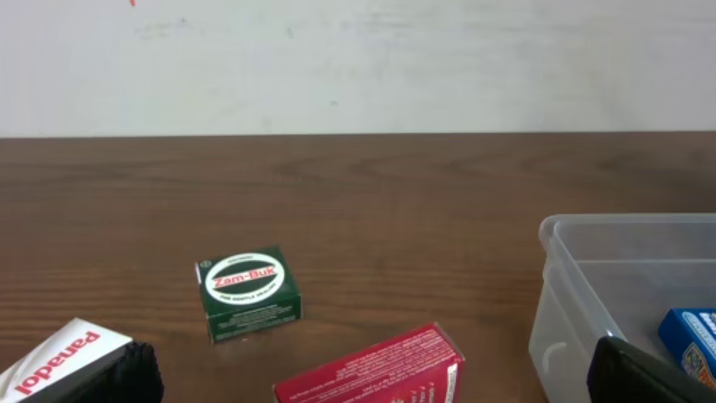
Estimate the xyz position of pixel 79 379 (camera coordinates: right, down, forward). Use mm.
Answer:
(-46, 29, 74)

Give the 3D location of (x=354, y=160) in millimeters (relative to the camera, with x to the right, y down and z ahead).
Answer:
(-4, -50, 550)

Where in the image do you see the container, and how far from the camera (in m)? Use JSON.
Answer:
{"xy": [569, 312], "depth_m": 0.220}

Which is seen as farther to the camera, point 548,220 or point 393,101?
point 393,101

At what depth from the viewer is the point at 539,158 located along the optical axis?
0.563 metres

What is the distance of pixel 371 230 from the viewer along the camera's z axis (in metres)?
0.426

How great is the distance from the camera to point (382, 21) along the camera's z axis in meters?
0.548

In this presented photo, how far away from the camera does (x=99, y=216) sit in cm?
43.8

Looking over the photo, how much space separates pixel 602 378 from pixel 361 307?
0.259m

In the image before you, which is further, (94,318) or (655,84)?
(655,84)

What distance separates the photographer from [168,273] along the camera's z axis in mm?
368

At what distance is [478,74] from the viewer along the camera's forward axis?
1.930 feet

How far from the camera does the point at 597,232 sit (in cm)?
26.9

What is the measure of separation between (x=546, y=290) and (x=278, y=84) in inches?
17.15

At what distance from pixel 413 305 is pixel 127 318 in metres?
0.208

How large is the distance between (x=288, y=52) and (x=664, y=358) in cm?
48.7

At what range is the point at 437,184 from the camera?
0.506 meters

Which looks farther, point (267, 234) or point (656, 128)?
point (656, 128)
